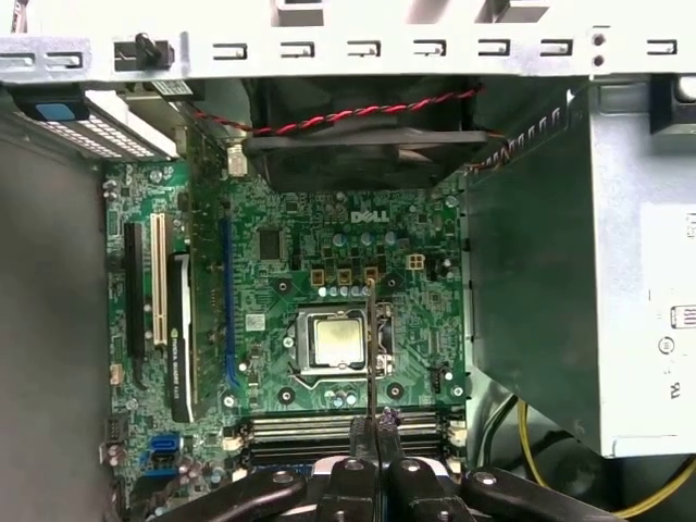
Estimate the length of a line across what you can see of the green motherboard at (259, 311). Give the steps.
True span: about 24.3 cm
Edges: (109, 311), (462, 311)
Apparent span = 462 - 109 = 353 px
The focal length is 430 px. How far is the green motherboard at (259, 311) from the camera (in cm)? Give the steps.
Depth = focal length * true span / apparent span = 430 * 24.3 / 353 = 29.6 cm
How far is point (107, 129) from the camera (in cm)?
22.8
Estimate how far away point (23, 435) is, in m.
0.217
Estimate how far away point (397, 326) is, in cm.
30.0
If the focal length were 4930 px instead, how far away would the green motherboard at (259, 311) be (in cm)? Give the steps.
Depth = focal length * true span / apparent span = 4930 * 24.3 / 353 = 339.4 cm
